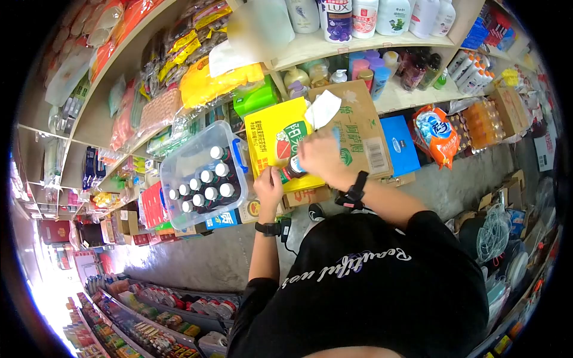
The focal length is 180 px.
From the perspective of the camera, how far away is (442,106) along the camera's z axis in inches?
35.44

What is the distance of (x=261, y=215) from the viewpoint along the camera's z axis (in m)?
0.485

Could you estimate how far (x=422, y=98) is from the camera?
0.674m

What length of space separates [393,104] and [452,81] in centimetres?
50.5

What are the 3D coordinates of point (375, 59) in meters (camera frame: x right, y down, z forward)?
(0.348, -0.482, 0.562)

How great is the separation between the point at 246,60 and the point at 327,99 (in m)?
0.278

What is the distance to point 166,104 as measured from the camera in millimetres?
540

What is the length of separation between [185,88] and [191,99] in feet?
0.213

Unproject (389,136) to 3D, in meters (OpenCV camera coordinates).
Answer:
(0.538, -0.227, 0.850)

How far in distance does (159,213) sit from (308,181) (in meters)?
0.867

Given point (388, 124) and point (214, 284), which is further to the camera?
point (214, 284)

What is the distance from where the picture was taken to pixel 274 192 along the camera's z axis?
46.4 cm

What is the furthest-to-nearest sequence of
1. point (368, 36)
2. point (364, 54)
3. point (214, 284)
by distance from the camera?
point (214, 284), point (364, 54), point (368, 36)

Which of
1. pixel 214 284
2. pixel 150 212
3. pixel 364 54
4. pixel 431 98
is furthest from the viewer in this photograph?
pixel 214 284

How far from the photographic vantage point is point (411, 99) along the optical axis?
693mm

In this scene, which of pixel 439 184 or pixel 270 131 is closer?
pixel 270 131

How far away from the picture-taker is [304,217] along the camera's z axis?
139.4cm

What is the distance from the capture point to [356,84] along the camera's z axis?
20.47 inches

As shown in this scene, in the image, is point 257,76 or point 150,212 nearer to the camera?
point 257,76

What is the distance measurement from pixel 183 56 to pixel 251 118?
342mm

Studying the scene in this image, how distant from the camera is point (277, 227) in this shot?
0.490 metres

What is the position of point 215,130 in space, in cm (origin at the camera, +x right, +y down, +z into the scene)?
(-30.5, -20.1, 70.1)

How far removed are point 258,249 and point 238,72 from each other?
503mm
